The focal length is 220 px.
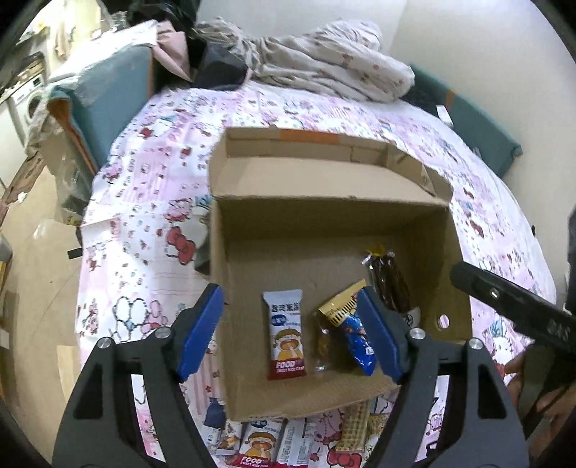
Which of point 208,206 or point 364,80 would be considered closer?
point 208,206

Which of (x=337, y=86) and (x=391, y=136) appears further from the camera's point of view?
(x=337, y=86)

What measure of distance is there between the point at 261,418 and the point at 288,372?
0.311ft

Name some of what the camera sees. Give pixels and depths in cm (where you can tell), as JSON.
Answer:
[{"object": "pink cartoon-print bedsheet", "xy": [143, 216], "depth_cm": 29.4}, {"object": "white rice cake packet", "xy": [286, 335], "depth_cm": 22.6}, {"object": "cardboard box", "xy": [220, 252]}, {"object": "small clear packet", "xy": [322, 344]}]

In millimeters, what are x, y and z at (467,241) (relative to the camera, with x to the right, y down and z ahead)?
(404, 24, 384)

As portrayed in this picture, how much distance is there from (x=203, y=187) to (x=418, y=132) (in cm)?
78.3

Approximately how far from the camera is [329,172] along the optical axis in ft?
0.889

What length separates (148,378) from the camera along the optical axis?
0.161 ft

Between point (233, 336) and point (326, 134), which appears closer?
point (233, 336)

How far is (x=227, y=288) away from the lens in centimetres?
23.1

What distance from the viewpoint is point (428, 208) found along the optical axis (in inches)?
9.19

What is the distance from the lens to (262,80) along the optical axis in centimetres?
74.2

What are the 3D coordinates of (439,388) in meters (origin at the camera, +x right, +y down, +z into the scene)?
(0.226, 0.238, 0.210)

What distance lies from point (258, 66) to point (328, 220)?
884 millimetres

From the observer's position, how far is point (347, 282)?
0.277 m

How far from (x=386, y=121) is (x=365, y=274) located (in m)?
0.638

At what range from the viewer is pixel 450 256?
232mm

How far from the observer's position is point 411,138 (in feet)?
2.053
